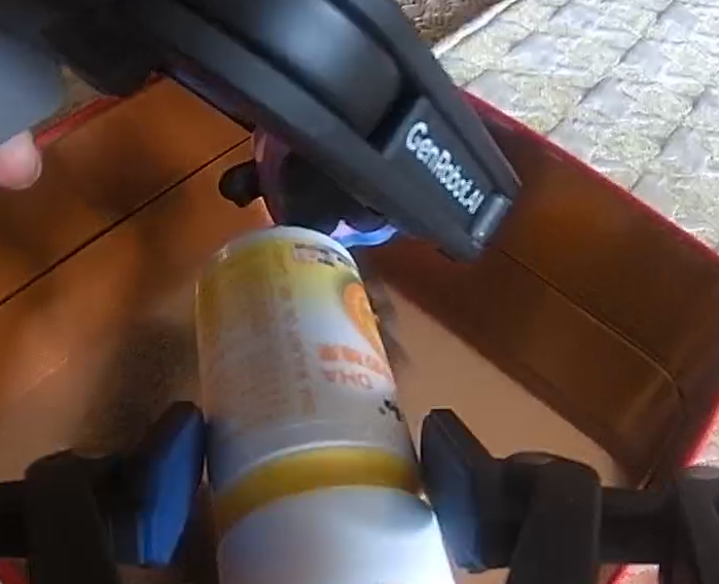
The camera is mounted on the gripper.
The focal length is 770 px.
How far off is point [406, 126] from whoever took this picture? 9.9cm
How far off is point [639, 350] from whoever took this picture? 23.8cm
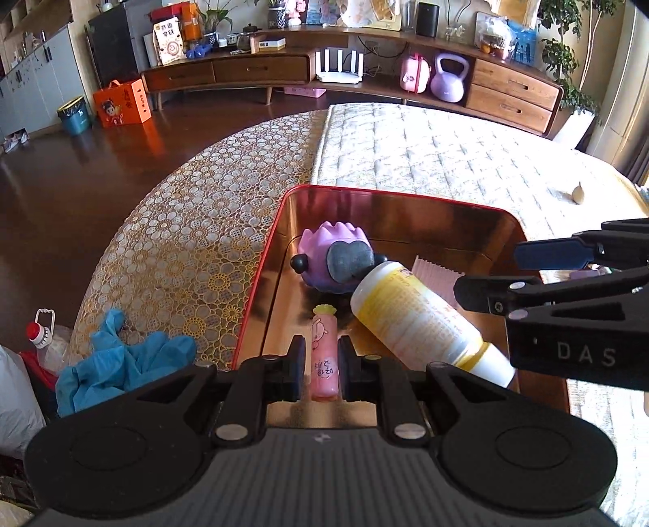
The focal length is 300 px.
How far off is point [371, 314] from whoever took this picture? 17.4cm
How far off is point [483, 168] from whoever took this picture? 35.1cm
